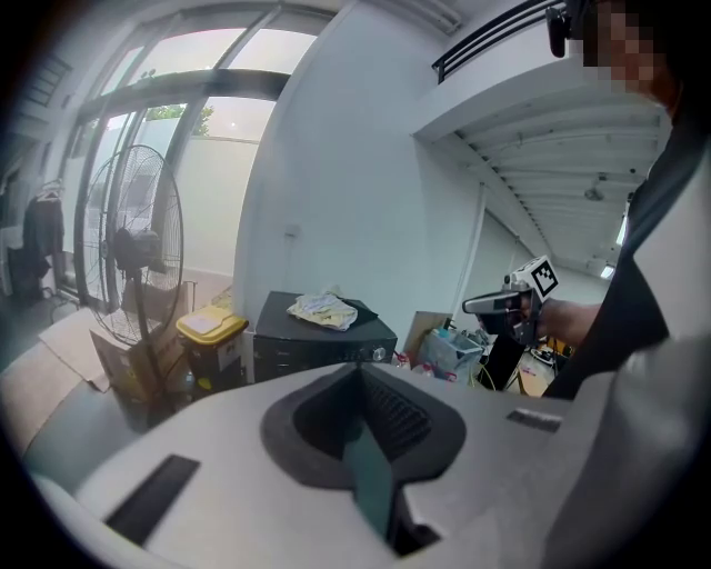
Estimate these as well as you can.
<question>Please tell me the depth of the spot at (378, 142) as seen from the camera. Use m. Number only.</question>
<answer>1.1</answer>
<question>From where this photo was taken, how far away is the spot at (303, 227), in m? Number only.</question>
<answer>1.2</answer>
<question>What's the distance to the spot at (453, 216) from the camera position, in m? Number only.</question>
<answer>1.6</answer>
